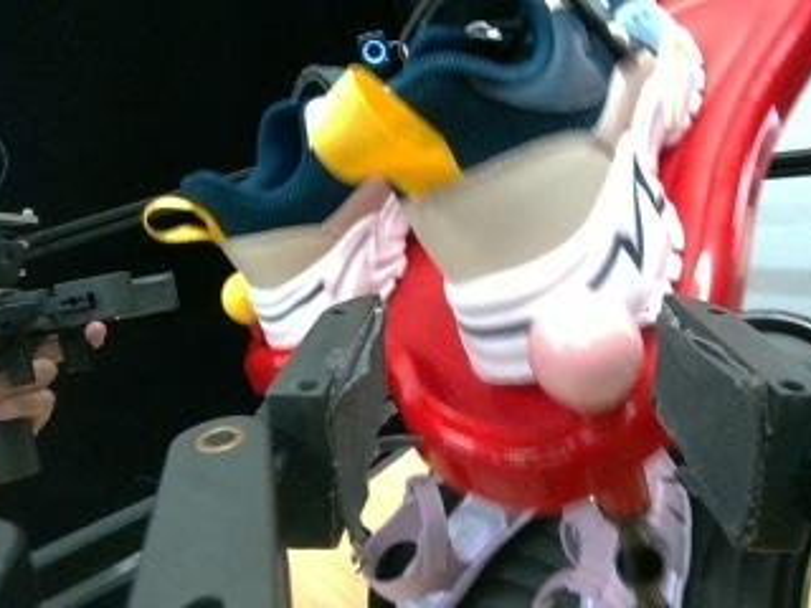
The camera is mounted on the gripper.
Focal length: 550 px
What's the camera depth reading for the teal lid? Teal lid not found.
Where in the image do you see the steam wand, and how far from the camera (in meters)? Can't see any steam wand.
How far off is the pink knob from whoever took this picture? 0.139m.
